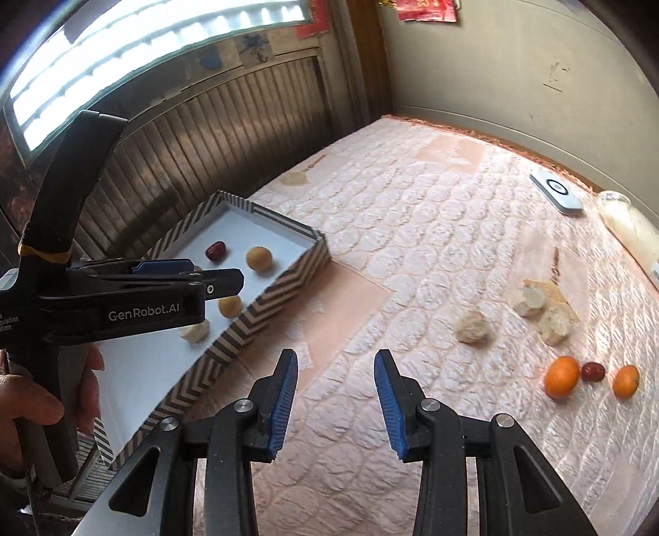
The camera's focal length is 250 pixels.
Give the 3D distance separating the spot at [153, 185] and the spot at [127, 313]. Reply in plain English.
In the real scene, the spot at [153, 185] and the spot at [127, 313] are separated by 0.390 m, point to point.
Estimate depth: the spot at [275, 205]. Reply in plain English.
From the viewpoint of this photo, the spot at [275, 205] is 0.340 m away.
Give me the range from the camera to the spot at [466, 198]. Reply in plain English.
The spot at [466, 198] appears at a camera distance of 0.278 m.
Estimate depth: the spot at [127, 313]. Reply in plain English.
The range from the camera to the spot at [127, 313] is 0.076 m.
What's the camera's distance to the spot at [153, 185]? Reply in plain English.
The distance from the camera to the spot at [153, 185] is 0.330 m.
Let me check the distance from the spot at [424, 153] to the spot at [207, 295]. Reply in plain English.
The real-world distance between the spot at [424, 153] and the spot at [207, 295] is approximately 0.399 m.
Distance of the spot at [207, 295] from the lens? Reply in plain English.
By my estimate, the spot at [207, 295] is 0.142 m from the camera.
